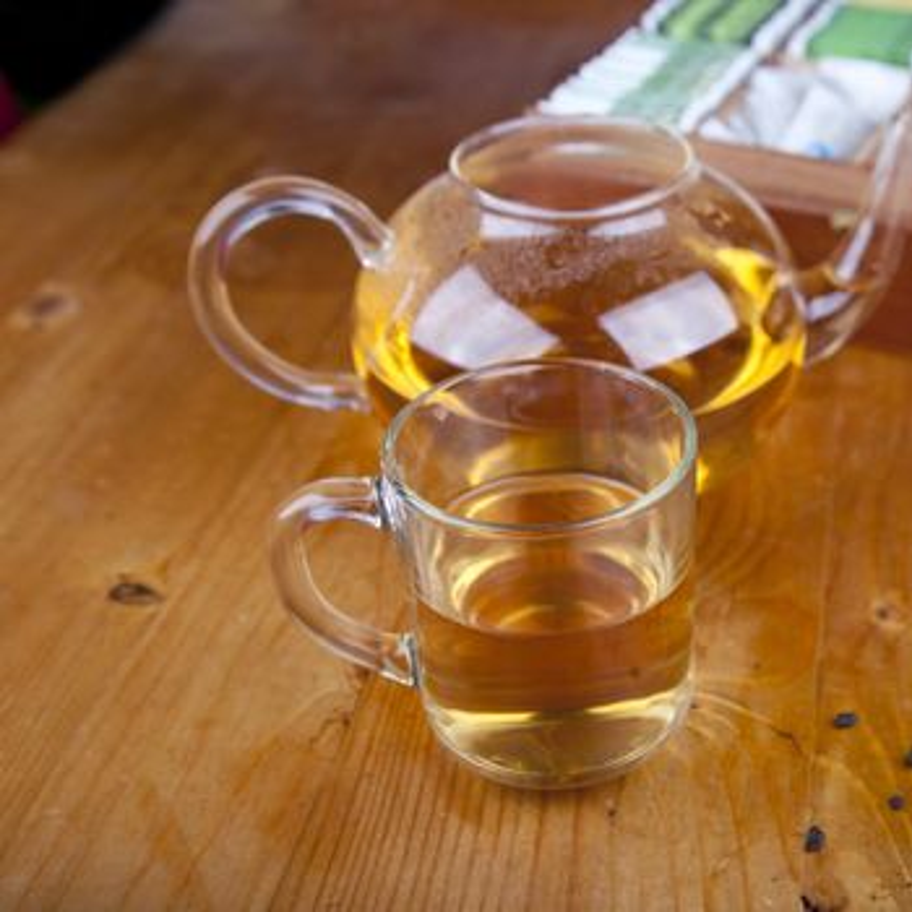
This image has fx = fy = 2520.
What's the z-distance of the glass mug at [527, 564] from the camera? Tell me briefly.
Somewhere near 618 mm.

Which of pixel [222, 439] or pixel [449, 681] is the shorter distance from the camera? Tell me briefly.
Closer: pixel [449, 681]

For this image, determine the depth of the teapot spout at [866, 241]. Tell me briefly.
Close to 766 mm.

